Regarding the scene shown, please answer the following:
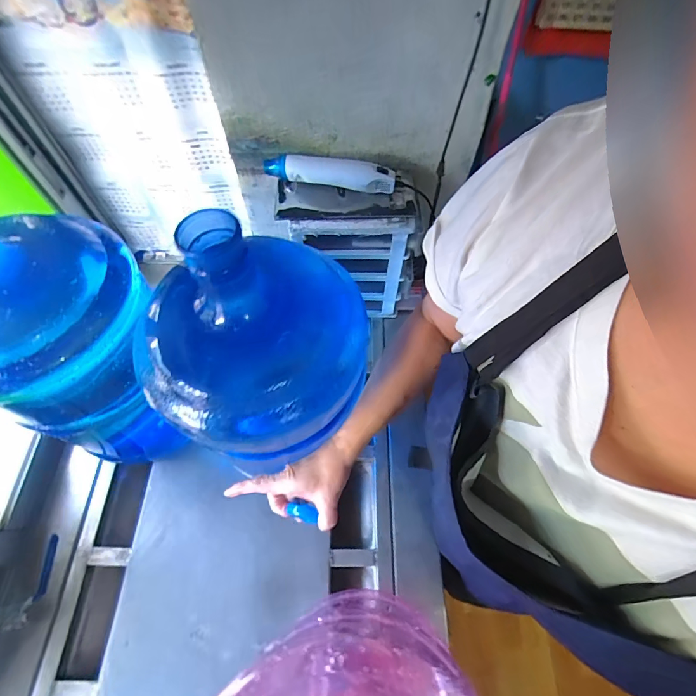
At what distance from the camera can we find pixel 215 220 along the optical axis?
12.73 inches

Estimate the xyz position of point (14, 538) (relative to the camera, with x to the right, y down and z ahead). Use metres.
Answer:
(-0.537, 0.307, 0.610)

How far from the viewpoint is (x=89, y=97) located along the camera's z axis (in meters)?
0.62

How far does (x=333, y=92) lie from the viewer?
57.1cm

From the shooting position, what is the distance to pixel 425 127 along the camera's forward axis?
0.62 metres

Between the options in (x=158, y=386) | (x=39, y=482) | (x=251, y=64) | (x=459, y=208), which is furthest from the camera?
(x=39, y=482)

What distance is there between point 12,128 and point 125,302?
441mm

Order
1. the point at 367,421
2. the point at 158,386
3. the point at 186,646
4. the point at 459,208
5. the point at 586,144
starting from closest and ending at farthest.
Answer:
1. the point at 586,144
2. the point at 459,208
3. the point at 158,386
4. the point at 367,421
5. the point at 186,646

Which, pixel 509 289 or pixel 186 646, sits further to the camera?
pixel 186 646

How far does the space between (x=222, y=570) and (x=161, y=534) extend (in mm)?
122

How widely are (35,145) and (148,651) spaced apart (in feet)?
2.71

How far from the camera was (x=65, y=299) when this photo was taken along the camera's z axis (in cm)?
40.5

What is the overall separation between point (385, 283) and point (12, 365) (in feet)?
1.85

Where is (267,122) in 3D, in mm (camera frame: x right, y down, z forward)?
(-130, -366, 612)

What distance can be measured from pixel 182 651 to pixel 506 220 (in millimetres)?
710

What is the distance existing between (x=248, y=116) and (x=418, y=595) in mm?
802

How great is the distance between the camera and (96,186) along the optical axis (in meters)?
0.75

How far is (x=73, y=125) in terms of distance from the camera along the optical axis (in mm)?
659

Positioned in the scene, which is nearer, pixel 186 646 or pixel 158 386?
pixel 158 386

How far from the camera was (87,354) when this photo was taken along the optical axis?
1.379 ft

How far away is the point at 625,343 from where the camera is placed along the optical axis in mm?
186

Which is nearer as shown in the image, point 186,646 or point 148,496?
point 186,646

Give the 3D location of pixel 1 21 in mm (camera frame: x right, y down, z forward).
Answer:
(-507, -477, 553)
